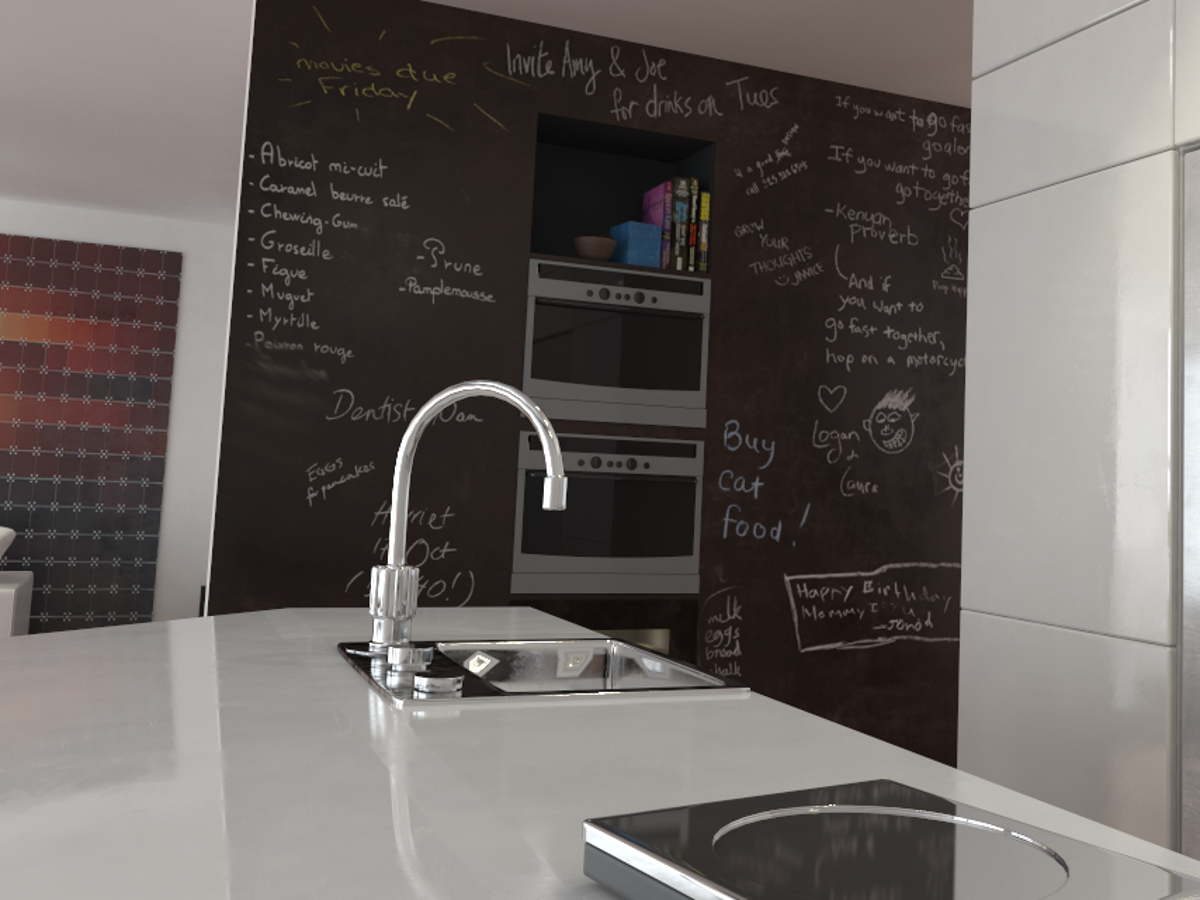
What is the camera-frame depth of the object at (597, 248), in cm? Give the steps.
Opposite edges: (573, 243), (616, 247)
Actual span across the line of sight ≈ 13.0 cm
Span in the image = √((616 − 573)² + (247 − 243)²) = 43 px
Focal length ≈ 1250 px
Depth = focal length × actual span ÷ span in the image = 1250 × 13.0 ÷ 43 = 377.9 cm
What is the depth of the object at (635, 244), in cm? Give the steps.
Opposite edges: (609, 231), (661, 231)
Actual span across the line of sight ≈ 16.3 cm
Span in the image = 661 − 609 = 52 px
Depth = focal length × actual span ÷ span in the image = 1250 × 16.3 ÷ 52 = 391.8 cm
